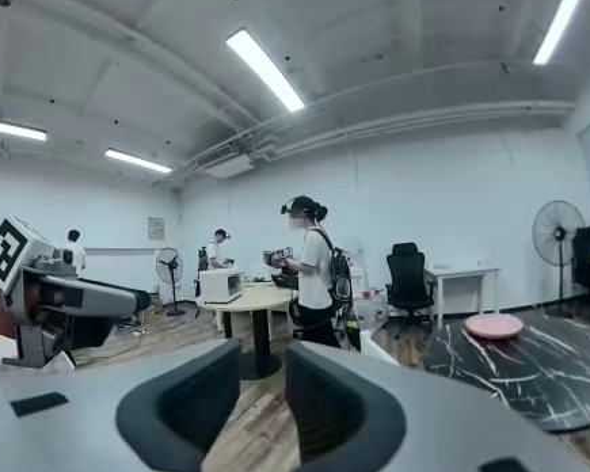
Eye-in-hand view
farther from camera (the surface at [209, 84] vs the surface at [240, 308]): The surface at [209, 84].
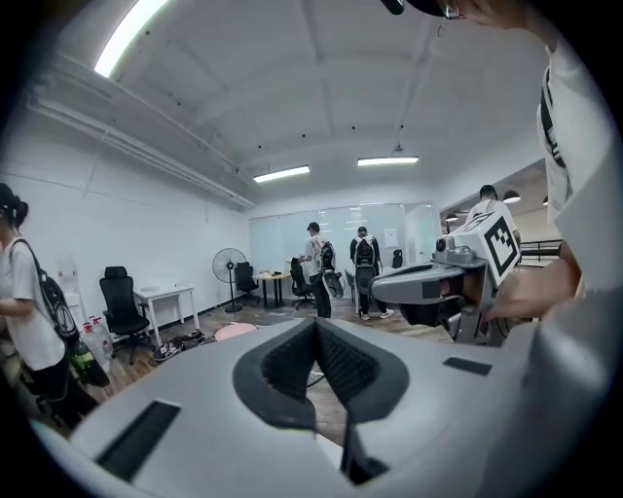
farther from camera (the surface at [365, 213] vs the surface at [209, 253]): The surface at [365, 213].
